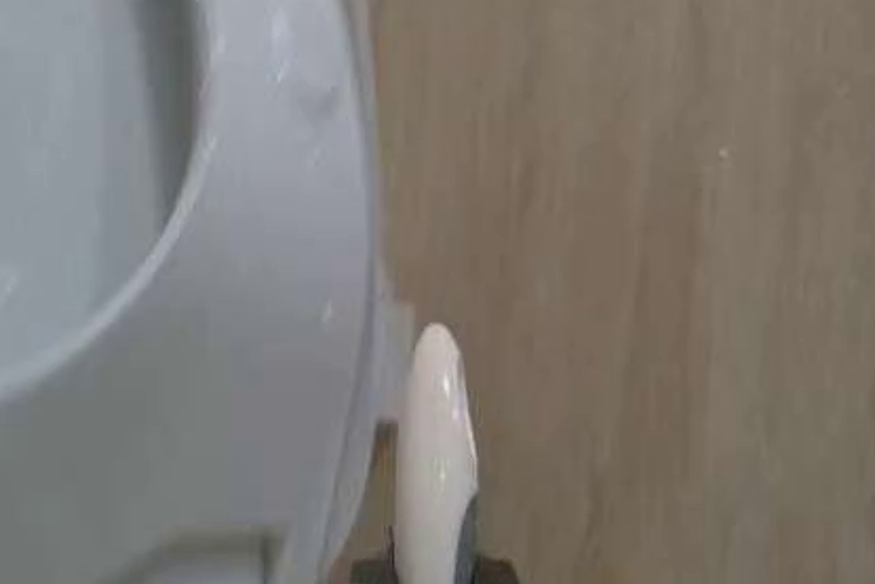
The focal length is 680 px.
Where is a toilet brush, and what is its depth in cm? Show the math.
Pixel: (437, 481)
Edges: (394, 489), (476, 493)
Apparent size = √((476 - 394)² + (493 - 489)²) = 82 px
True size ≈ 2.3 cm
Distance = focal length × true size / apparent size = 680 × 2.3 / 82 = 19.1 cm
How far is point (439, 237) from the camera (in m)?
0.653
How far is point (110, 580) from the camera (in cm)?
24.1
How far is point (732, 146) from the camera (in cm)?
47.4
